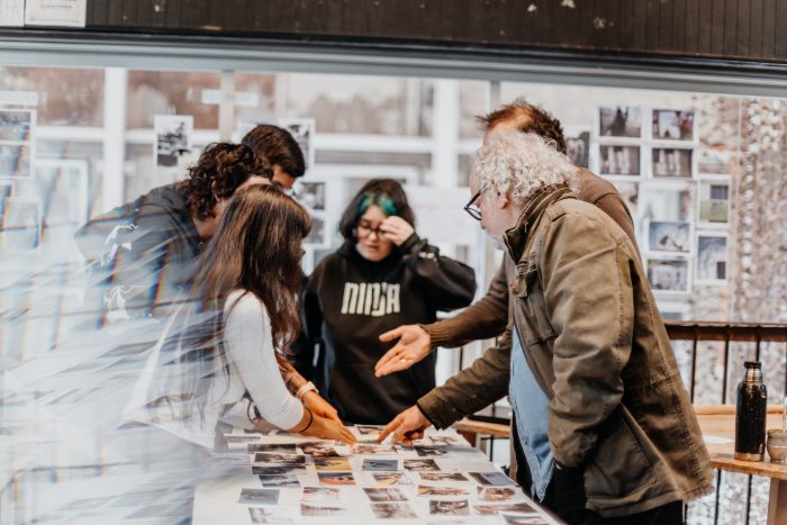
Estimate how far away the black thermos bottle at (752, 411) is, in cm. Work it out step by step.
Opposite edges: (753, 361), (749, 461)
True size: about 27.7 cm
Size in pixels = sqrt((753 - 749)^2 + (461 - 361)^2) = 100 px
Focal length: about 860 px
Distance from the camera = focal length * true size / size in pixels = 860 * 27.7 / 100 = 238.2 cm
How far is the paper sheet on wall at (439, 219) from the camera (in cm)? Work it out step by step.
Opposite edges: (416, 228), (481, 228)
True size: about 30.7 cm
Size in pixels = 481 - 416 = 65 px
Distance from the camera = focal length * true size / size in pixels = 860 * 30.7 / 65 = 406.2 cm
